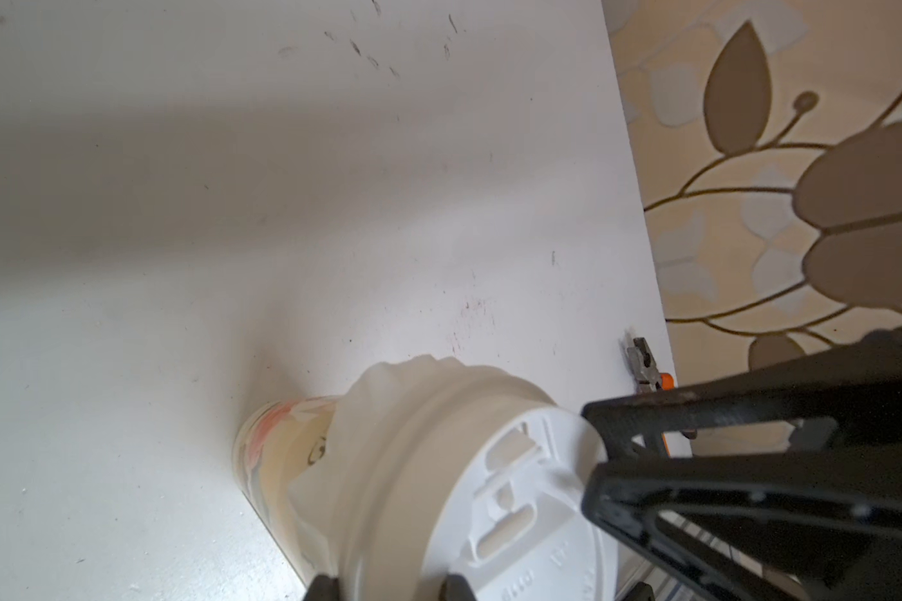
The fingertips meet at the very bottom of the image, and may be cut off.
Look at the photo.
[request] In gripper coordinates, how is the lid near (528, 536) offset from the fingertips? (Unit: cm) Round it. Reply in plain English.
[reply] 3 cm to the right, 0 cm up and 1 cm forward in the gripper frame.
